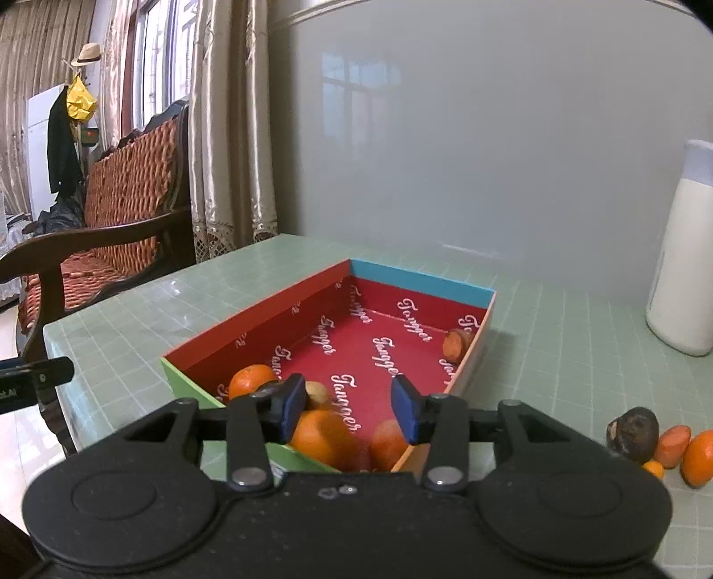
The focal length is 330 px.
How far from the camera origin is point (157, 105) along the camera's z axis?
145.8 centimetres

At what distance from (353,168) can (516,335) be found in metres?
0.464

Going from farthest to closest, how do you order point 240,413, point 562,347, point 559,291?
point 559,291, point 562,347, point 240,413

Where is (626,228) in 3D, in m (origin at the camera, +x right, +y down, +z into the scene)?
(0.422, -0.115, 0.363)

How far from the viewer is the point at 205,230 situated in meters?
0.732

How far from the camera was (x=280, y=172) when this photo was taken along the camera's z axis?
2.474 ft

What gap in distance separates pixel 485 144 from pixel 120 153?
1.441m

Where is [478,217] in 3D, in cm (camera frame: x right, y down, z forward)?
(21.8, -14.6, 51.6)

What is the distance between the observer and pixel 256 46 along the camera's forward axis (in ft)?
1.825

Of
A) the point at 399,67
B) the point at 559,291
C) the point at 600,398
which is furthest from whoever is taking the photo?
the point at 399,67

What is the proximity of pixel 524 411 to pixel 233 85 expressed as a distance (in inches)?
31.93

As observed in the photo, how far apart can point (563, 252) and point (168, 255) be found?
2.975 feet

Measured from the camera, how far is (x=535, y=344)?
0.314 m

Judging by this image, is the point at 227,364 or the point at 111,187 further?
the point at 111,187

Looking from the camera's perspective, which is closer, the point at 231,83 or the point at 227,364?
the point at 227,364

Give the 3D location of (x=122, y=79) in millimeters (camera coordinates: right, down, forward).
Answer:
(-1326, -1310, 1258)

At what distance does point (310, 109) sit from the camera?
0.640m

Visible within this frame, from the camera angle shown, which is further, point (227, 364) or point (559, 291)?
point (559, 291)

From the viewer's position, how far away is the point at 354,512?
0.048 metres

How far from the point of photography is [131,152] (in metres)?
0.998

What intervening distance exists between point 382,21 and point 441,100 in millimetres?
218

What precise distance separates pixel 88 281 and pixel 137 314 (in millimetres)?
841

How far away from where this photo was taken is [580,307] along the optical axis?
0.384 m
